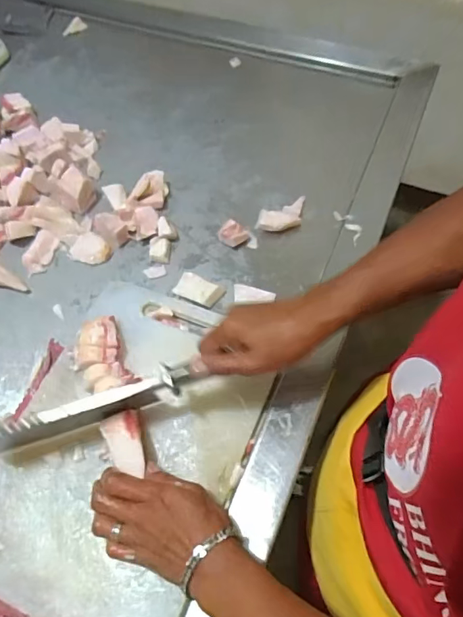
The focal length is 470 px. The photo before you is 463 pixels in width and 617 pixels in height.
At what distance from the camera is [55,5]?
854 millimetres

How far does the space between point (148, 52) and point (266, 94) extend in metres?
0.220

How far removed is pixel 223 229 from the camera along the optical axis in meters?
0.613

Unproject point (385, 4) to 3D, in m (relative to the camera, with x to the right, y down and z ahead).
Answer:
(0.354, -0.700, 1.091)

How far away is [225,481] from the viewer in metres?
0.480

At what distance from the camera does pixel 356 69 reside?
0.777m

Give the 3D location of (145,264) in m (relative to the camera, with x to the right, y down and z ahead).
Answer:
(-0.109, -0.056, 0.603)

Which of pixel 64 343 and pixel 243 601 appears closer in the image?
pixel 243 601

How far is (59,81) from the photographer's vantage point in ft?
2.651

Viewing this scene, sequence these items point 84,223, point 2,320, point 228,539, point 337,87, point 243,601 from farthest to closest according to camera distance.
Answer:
point 337,87, point 84,223, point 2,320, point 228,539, point 243,601

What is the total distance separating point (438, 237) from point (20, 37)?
2.571 ft

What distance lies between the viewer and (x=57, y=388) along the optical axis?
52.2cm

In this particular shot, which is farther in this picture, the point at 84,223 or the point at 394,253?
the point at 84,223

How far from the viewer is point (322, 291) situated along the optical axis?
425 millimetres

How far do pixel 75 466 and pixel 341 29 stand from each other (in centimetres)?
110.0

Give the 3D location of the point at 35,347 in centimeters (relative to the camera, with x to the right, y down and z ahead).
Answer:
(-23.2, 4.6, 56.0)

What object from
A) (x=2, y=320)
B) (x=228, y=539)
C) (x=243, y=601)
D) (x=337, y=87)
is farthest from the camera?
(x=337, y=87)

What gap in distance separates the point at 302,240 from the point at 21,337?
371 millimetres

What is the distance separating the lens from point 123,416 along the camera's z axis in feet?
1.529

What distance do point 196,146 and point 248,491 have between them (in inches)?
20.56

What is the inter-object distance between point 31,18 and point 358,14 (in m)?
0.713

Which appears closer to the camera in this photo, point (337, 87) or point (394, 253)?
point (394, 253)

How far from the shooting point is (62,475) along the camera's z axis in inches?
18.81
